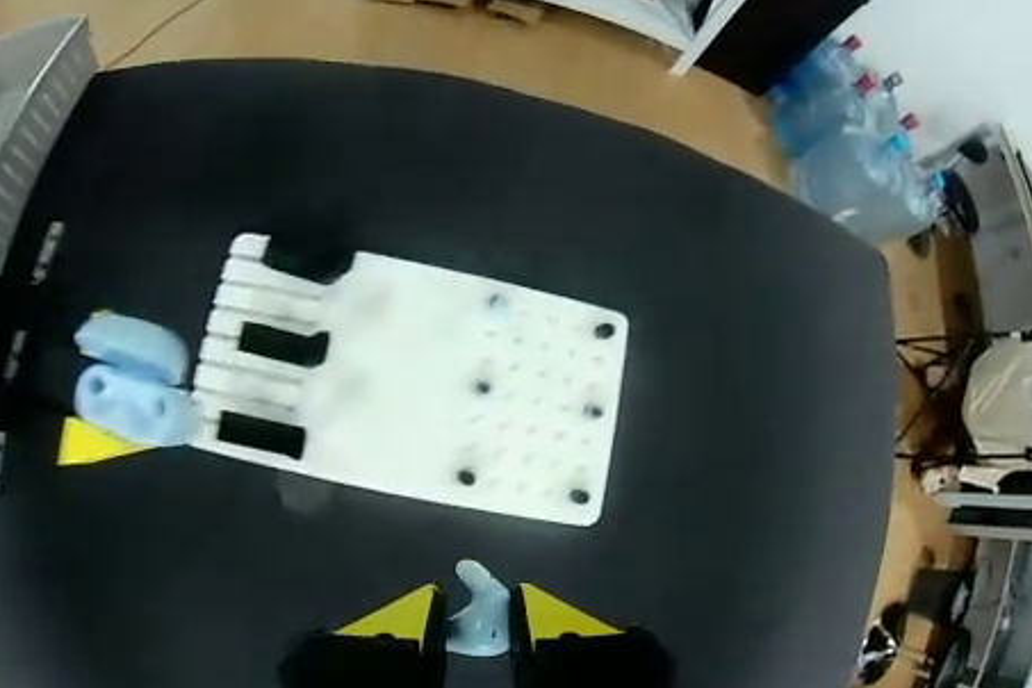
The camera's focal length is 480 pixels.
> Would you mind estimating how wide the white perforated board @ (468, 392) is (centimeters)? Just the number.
15.7
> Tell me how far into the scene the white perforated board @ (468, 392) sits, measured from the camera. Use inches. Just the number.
12.7
